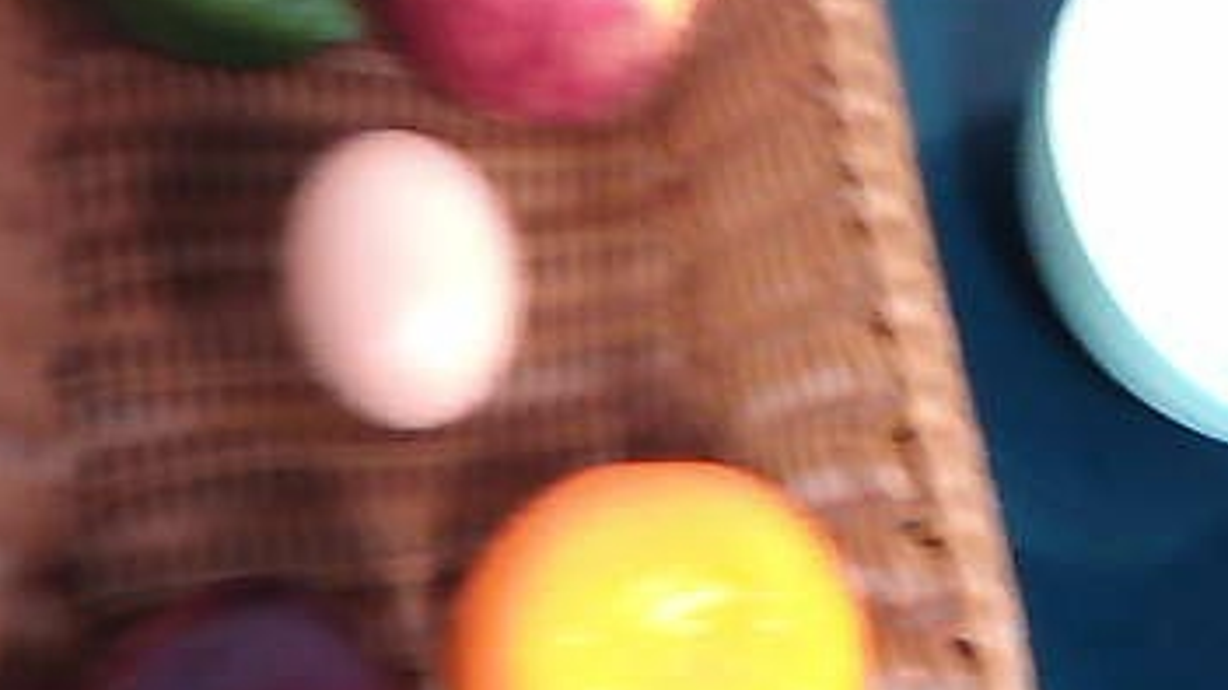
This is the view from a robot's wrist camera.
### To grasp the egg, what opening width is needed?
4.5 cm

